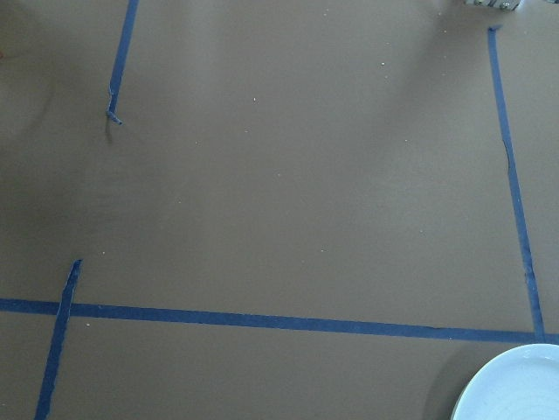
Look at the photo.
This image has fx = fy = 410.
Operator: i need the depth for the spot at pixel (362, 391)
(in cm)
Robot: 32.3 centimeters.
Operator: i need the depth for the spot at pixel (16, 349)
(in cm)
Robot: 30.3 centimeters.
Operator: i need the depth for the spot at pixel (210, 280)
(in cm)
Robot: 33.7 centimeters.
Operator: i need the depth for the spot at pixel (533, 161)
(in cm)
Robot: 41.6 centimeters.
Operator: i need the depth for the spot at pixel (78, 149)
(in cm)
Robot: 36.1 centimeters.
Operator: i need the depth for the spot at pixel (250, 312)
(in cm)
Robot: 33.3 centimeters.
